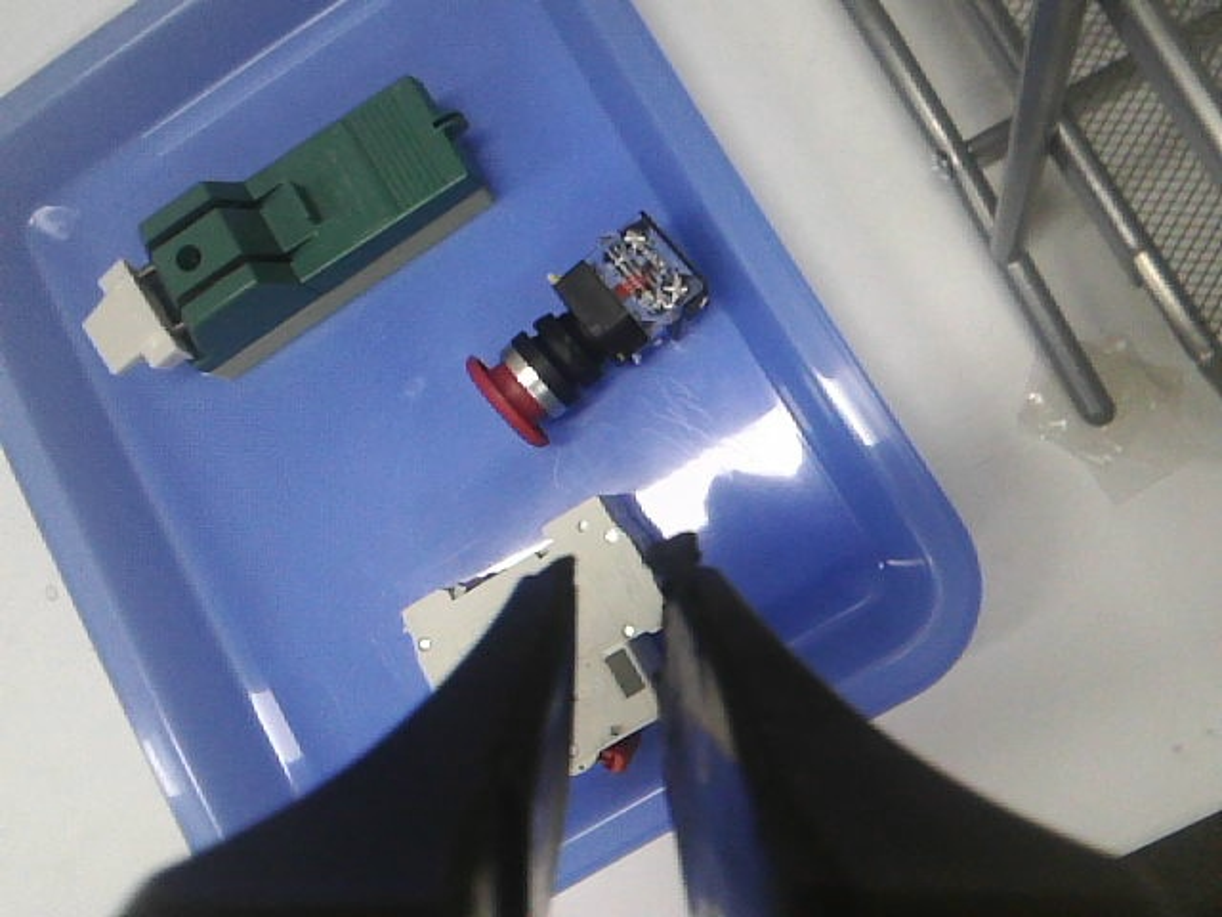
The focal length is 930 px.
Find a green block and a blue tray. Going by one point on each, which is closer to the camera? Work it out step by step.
Green block: at (260, 256), depth ~ 29.7 cm
Blue tray: at (243, 530), depth ~ 33.5 cm
Depths: 29.7 < 33.5
Closer to the camera: green block
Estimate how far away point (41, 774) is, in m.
0.346
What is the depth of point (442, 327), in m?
0.328
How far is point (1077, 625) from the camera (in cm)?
28.8
